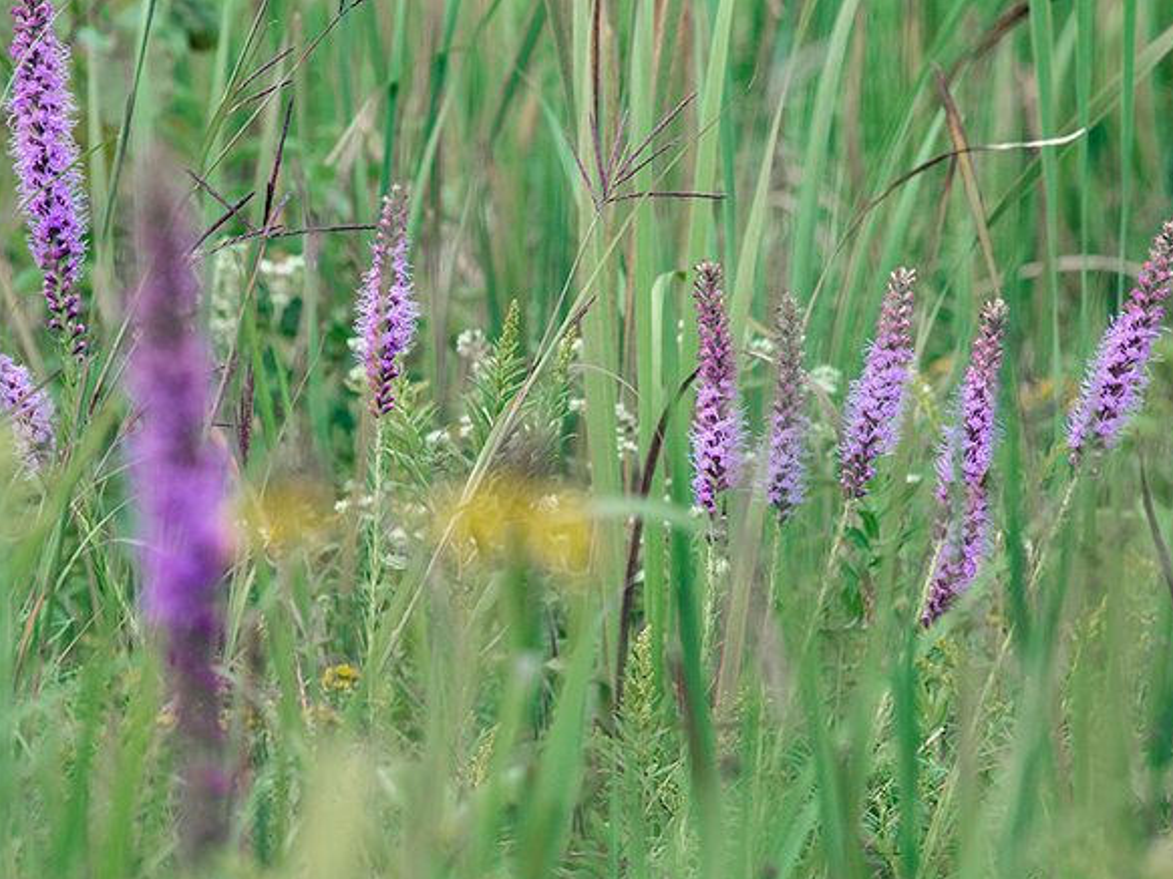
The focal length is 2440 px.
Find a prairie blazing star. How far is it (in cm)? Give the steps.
Position in the image: (182, 503)
Endpoints: (157, 171), (206, 847)
Size in pixels = sqrt((206 - 157)^2 + (847 - 171)^2) = 678 px
True size ≈ 33.7 cm
Depth = focal length * true size / size in pixels = 2440 * 33.7 / 678 = 121.3 cm
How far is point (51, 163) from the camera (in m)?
1.557
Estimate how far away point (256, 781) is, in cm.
133.4
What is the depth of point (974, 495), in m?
1.639
